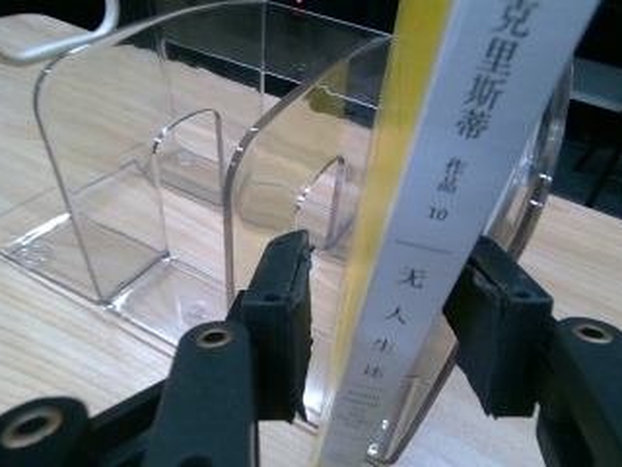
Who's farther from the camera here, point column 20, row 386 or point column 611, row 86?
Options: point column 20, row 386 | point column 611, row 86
point column 611, row 86
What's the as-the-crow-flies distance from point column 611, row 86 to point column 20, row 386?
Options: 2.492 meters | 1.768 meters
1.768 meters
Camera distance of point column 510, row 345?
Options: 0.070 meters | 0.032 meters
0.070 meters
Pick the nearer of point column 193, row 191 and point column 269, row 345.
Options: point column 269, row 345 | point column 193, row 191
point column 269, row 345
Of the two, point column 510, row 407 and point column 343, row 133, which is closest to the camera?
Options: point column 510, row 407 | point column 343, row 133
point column 510, row 407
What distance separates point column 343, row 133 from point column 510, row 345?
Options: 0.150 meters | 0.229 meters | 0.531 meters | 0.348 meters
0.150 meters
